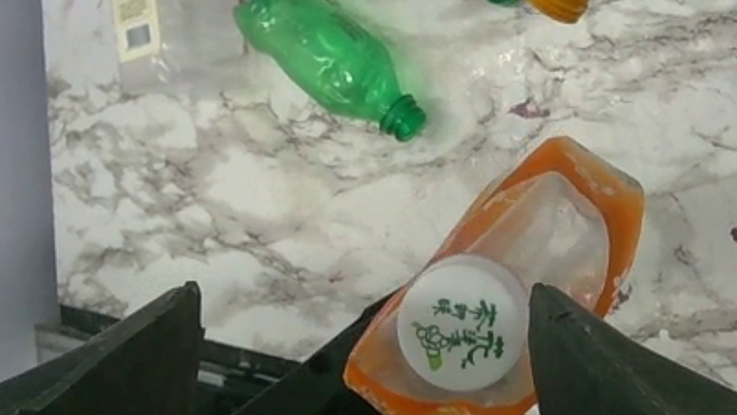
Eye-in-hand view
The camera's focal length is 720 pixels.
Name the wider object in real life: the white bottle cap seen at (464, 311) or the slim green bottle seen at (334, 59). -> slim green bottle
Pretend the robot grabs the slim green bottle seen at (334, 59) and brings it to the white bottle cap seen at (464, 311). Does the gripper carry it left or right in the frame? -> right
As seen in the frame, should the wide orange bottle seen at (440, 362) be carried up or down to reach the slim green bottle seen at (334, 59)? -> up
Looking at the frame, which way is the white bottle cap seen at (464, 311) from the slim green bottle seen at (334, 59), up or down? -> down
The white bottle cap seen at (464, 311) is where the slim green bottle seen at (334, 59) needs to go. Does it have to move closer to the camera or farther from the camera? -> closer
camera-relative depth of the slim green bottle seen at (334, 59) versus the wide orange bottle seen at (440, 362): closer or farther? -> farther
